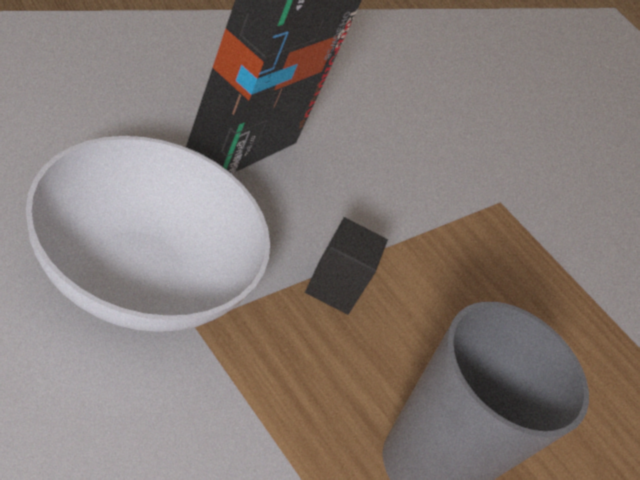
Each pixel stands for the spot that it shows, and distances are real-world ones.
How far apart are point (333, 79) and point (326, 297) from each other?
0.26m

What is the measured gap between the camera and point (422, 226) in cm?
64.7

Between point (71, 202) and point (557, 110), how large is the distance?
529 millimetres

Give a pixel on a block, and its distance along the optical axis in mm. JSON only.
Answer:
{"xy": [346, 266], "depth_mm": 528}

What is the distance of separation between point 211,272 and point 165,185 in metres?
0.07

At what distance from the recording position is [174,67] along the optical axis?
0.67 metres

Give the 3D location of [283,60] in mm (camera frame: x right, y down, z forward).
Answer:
(-24, -117, 542)

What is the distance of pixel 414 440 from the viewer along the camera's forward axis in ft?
1.48

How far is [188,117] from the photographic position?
63.2cm

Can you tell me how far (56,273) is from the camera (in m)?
0.44

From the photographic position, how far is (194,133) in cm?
59.3

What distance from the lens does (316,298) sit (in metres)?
0.55

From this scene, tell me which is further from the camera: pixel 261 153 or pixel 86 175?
pixel 261 153

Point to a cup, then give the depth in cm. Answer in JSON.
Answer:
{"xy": [505, 380], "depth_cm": 47.8}

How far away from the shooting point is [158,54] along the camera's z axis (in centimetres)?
67.0

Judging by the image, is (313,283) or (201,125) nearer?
(313,283)

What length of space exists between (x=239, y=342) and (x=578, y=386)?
0.20 m

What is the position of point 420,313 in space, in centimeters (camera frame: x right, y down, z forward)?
(7.0, 5.2, 58.3)
